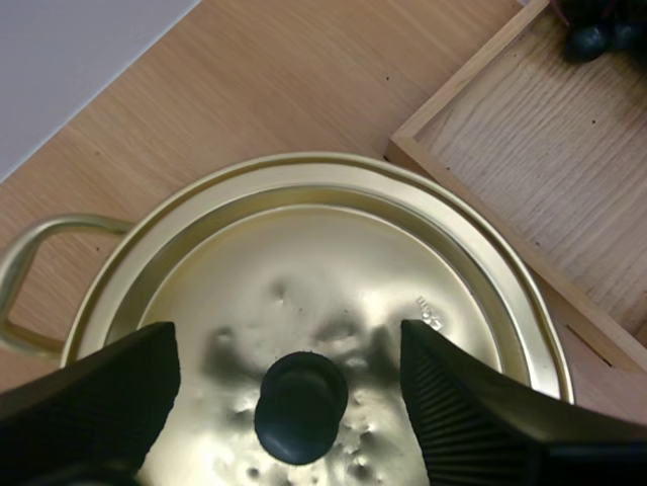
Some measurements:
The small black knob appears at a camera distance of 4.1 in.
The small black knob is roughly 0.9 in across.
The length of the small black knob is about 1.3 in.
